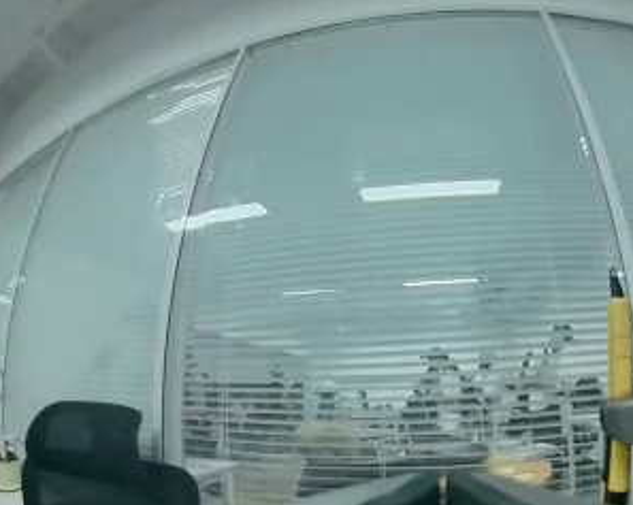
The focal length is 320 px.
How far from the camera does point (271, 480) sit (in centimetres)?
59.6

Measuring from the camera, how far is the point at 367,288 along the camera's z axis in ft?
2.17

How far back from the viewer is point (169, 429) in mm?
719

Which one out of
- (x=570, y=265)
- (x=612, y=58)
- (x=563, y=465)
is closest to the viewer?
(x=563, y=465)

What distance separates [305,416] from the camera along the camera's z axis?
0.61 meters

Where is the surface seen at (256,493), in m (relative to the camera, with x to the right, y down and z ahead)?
(-0.164, 0.498, 0.599)

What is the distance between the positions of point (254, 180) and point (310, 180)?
0.16m

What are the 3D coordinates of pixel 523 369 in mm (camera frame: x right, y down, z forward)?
(370, 211, 475)

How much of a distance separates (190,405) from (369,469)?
0.45 metres

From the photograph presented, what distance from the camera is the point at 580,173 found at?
574 millimetres

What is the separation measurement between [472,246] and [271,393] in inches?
20.64

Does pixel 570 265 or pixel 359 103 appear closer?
pixel 570 265

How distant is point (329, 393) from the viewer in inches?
24.11

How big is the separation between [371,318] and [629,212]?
63.1cm

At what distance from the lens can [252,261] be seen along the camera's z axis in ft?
2.63

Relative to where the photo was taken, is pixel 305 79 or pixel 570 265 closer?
pixel 570 265

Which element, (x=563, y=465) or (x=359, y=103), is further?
(x=359, y=103)

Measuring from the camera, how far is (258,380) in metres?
0.68

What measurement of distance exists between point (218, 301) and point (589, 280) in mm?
830

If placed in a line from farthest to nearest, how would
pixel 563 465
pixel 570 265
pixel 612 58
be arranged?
pixel 612 58, pixel 570 265, pixel 563 465

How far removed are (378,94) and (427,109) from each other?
155 mm

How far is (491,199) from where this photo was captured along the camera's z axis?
633 millimetres

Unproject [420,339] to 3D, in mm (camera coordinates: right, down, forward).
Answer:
(194, 166, 577)
